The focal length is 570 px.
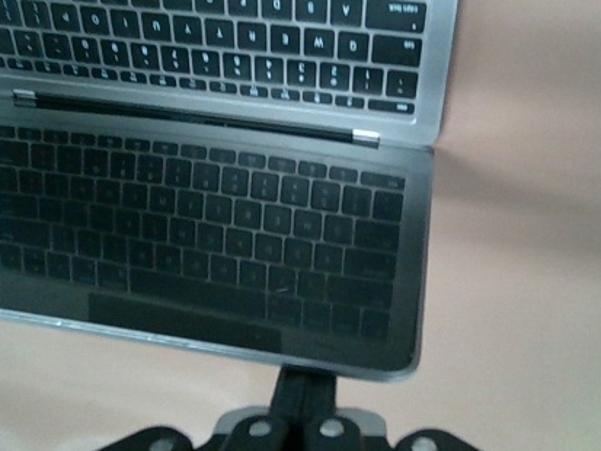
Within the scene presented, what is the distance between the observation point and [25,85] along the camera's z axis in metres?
0.36

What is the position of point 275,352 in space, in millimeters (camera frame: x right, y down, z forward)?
(-6, 34, 156)

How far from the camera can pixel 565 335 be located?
0.38m

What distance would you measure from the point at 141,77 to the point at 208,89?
42mm

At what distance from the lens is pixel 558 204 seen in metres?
0.33

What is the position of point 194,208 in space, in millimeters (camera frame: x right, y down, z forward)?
(-42, -7, 231)

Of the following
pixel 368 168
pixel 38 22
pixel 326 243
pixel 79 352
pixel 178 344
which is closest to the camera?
pixel 178 344

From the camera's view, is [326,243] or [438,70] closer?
[326,243]

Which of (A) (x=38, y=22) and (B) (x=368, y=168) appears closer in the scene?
(B) (x=368, y=168)

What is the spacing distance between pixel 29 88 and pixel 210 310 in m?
0.26

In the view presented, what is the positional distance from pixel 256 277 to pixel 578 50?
0.695ft

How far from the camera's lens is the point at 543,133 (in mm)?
305

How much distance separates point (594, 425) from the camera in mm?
417

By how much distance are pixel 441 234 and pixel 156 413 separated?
31.8cm

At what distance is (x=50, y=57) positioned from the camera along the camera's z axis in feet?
1.14

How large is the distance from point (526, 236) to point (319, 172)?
5.98 inches

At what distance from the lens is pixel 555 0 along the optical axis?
0.874 feet

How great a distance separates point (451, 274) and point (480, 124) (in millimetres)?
109

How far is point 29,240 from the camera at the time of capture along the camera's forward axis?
0.670 feet

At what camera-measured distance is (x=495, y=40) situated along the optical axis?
0.28 m

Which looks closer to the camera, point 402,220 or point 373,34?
point 402,220

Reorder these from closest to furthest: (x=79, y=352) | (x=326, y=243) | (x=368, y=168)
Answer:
(x=326, y=243), (x=368, y=168), (x=79, y=352)

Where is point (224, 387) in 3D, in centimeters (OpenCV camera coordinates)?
(-6.2, 13.4, 48.5)
